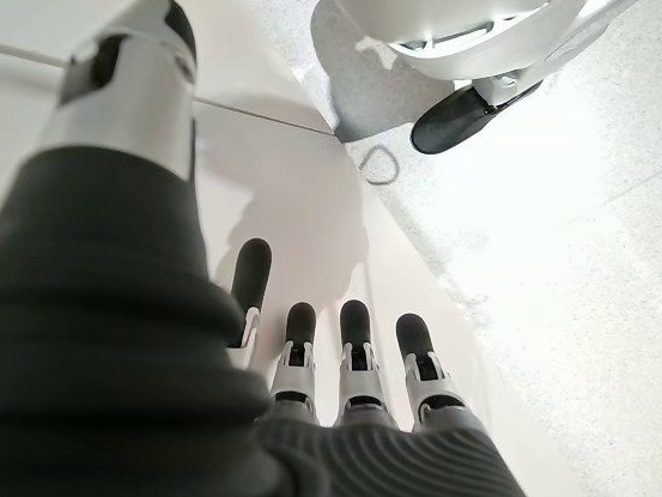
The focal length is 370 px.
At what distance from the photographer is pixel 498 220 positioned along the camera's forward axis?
590 mm

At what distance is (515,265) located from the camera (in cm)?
59.6

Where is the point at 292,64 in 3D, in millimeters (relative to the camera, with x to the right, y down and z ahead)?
(-68, -323, 655)

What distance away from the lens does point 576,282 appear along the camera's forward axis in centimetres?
57.9

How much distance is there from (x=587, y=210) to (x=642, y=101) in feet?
0.488

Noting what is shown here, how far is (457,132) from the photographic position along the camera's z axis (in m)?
0.546

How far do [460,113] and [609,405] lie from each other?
1.607ft

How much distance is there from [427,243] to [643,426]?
0.407 metres

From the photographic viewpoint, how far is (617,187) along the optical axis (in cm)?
54.2

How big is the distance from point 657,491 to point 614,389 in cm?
17.6

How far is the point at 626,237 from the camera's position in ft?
1.811

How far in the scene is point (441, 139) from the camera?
0.557 m

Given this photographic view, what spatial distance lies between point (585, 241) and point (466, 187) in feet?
0.581

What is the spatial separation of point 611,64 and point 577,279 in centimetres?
29.2

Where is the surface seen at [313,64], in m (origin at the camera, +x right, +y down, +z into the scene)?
(-0.032, -0.318, 0.647)

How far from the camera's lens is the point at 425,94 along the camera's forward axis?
0.618 meters

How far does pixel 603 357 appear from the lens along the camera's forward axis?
592 millimetres

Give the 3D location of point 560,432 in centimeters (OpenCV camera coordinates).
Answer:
(36.0, 29.0, 63.2)
